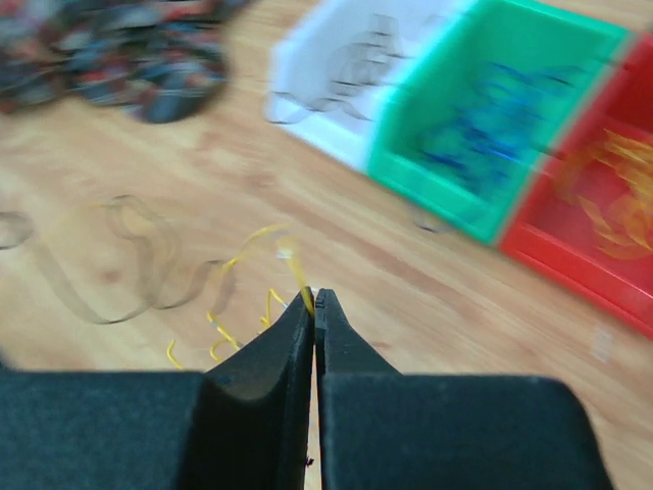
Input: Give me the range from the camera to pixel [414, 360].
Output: 32.7 centimeters
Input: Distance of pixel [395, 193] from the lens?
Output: 39.0 centimeters
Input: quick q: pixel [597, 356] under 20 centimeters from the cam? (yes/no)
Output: No
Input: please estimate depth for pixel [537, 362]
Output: 30.7 centimeters
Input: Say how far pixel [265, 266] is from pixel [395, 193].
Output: 13.2 centimeters
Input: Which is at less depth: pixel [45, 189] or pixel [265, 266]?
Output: Pixel [265, 266]
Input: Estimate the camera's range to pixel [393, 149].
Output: 35.9 centimeters
